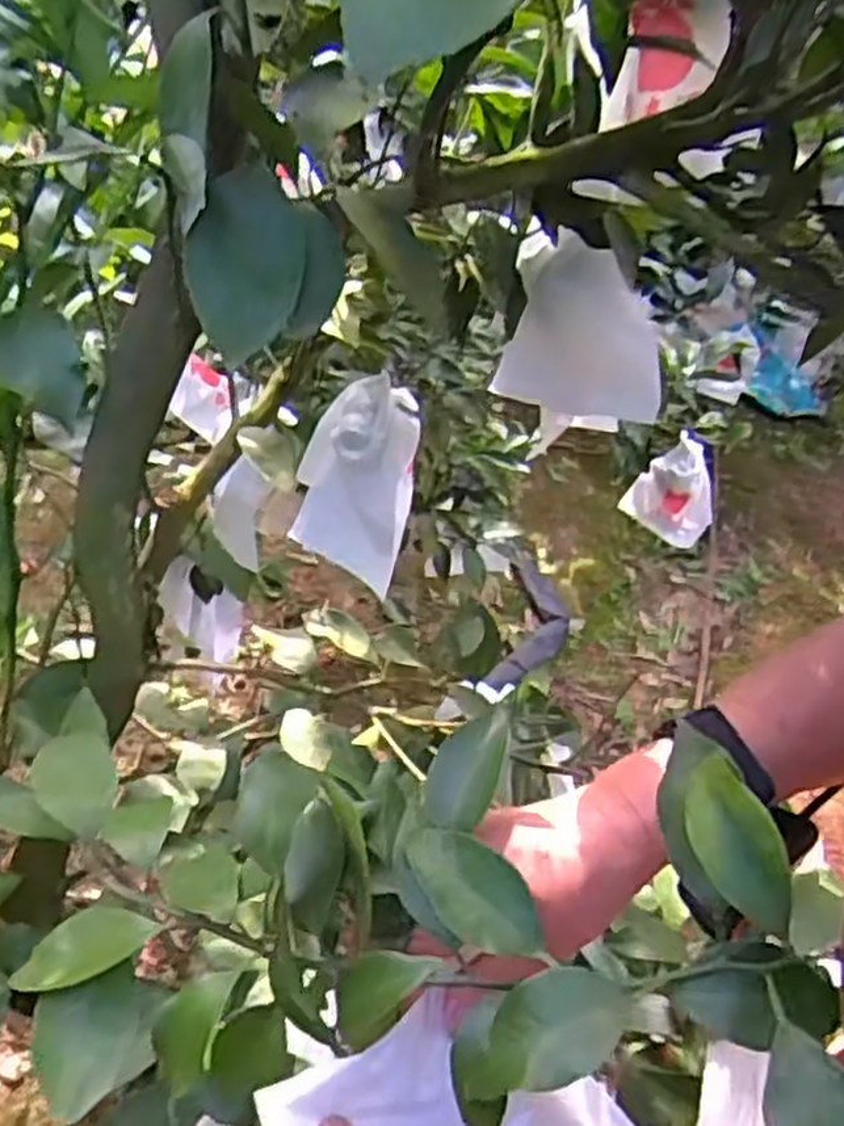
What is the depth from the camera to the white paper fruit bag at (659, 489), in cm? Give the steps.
Edge pixels: (704, 445), (641, 526)
True size across the line of sight ≈ 15.5 cm
Apparent size = √((704 - 641)² + (526 - 445)²) = 103 px
Focal length ≈ 930 px
Distance = focal length × true size / apparent size = 930 × 15.5 / 103 = 140.0 cm
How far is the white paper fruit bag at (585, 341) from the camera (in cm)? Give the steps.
Edge pixels: (561, 228), (561, 434)
True size across the line of sight ≈ 14.5 cm
Apparent size = 434 - 228 = 206 px
Distance = focal length × true size / apparent size = 930 × 14.5 / 206 = 65.5 cm
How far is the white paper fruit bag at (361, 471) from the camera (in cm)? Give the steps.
Edge pixels: (385, 372), (333, 564)
True size across the line of sight ≈ 16.3 cm
Apparent size = √((385 - 333)² + (564 - 372)²) = 199 px
Distance = focal length × true size / apparent size = 930 × 16.3 / 199 = 76.2 cm
